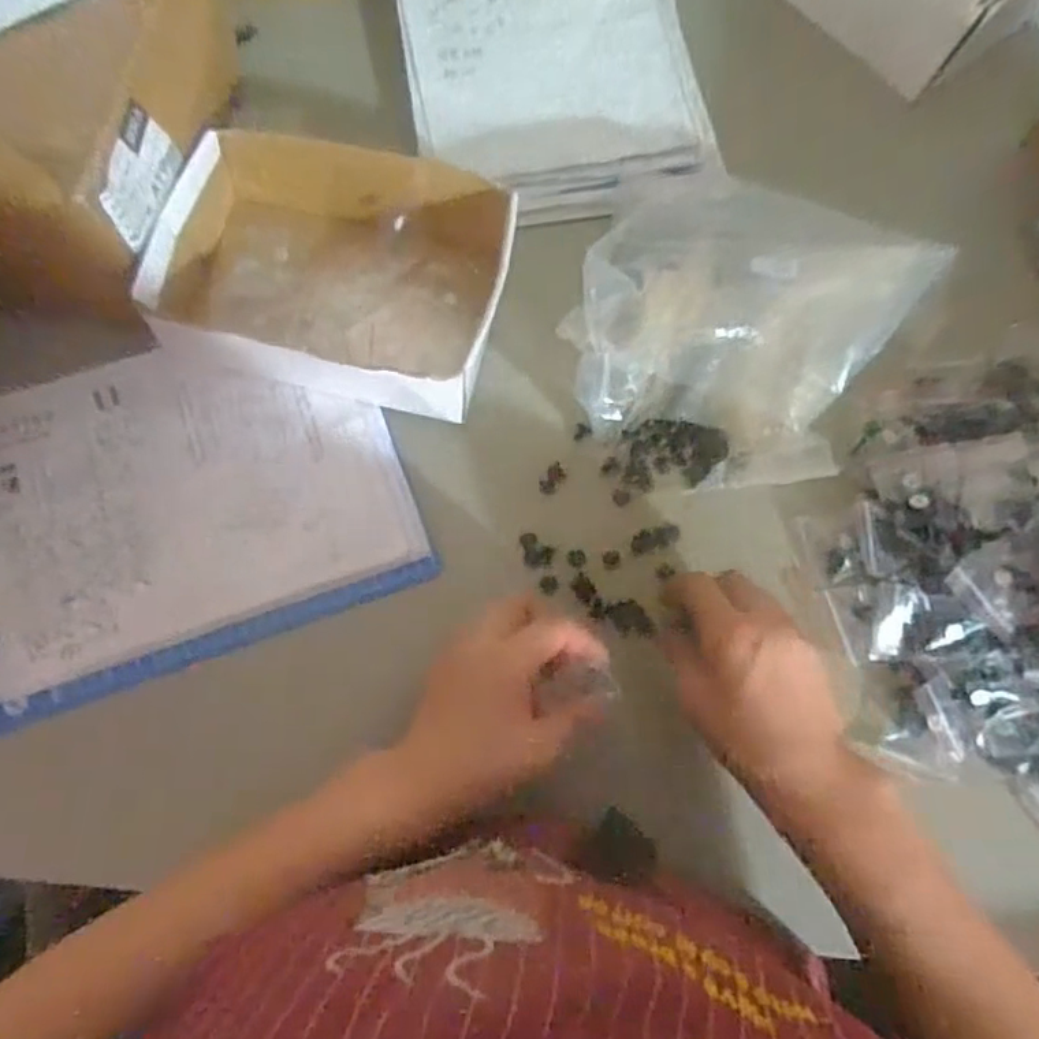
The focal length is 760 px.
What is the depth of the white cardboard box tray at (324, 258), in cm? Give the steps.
Edge pixels: (156, 219), (496, 309)
Actual size: about 24.8 cm
Size in pixels = sqrt((496 - 156)^2 + (309 - 219)^2) = 352 px
Distance = focal length * actual size / size in pixels = 760 * 24.8 / 352 = 53.5 cm
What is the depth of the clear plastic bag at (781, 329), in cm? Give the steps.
Edge pixels: (589, 248), (880, 352)
Actual size: about 20.2 cm
Size in pixels = sqrt((880 - 589)^2 + (352 - 248)^2) = 309 px
Distance = focal length * actual size / size in pixels = 760 * 20.2 / 309 = 49.7 cm
